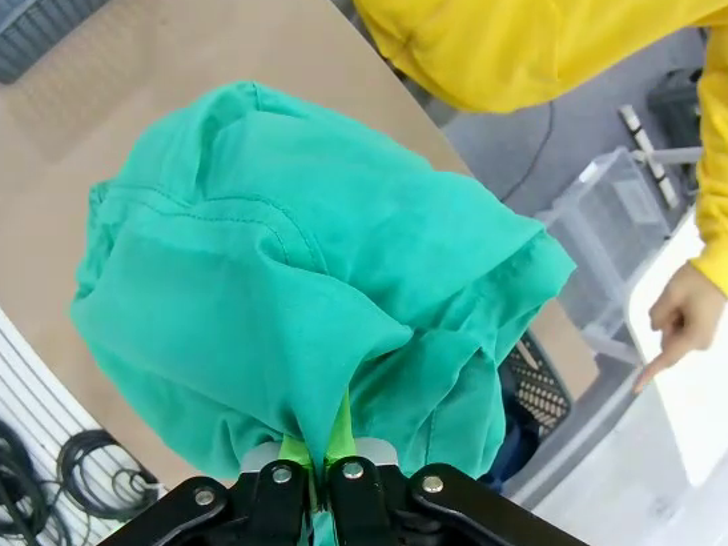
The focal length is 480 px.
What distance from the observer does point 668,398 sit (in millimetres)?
801

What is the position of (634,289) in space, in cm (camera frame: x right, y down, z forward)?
(47.1, 2.5, 75.6)

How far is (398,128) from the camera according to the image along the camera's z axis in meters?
0.620

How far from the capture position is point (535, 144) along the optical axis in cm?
167.3

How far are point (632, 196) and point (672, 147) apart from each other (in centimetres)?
47.3

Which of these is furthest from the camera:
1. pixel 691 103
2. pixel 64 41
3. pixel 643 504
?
pixel 691 103

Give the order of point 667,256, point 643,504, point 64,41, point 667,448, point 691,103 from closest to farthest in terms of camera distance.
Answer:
point 64,41, point 667,256, point 643,504, point 667,448, point 691,103

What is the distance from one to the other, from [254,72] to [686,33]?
2.463 m

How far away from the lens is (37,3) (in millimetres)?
388

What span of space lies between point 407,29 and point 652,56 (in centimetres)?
187.5

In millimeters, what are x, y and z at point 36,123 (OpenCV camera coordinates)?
(-416, -197, 501)

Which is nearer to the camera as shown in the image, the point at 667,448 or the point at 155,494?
the point at 155,494

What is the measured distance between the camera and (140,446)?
22.20 inches

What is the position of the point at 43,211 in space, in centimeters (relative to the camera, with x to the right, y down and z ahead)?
(-40.1, -8.2, 51.4)

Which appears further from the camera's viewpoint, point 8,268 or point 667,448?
point 667,448

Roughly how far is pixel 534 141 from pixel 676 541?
1.481 meters

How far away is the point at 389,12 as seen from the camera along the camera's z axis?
627 millimetres

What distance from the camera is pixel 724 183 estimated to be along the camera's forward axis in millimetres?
447

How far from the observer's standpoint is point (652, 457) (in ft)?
4.969

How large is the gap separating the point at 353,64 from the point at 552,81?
271mm

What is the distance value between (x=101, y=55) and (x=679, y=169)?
2.230 metres

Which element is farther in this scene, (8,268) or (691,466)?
(691,466)

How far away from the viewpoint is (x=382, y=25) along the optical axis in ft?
2.197
